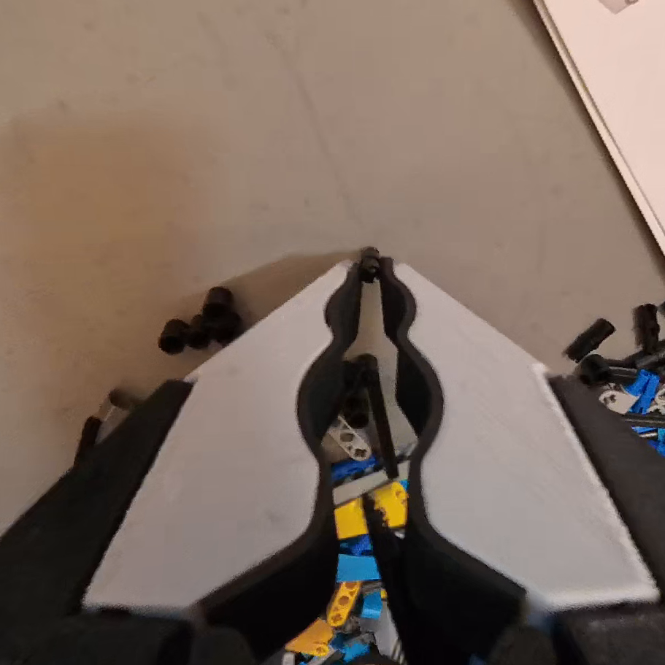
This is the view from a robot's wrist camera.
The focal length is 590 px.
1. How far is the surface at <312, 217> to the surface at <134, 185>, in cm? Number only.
4.6
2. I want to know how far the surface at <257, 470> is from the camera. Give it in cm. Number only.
8.0
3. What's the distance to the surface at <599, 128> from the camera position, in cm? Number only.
14.0
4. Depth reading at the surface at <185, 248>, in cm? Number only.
16.6
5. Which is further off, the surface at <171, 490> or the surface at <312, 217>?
surface at <312, 217>
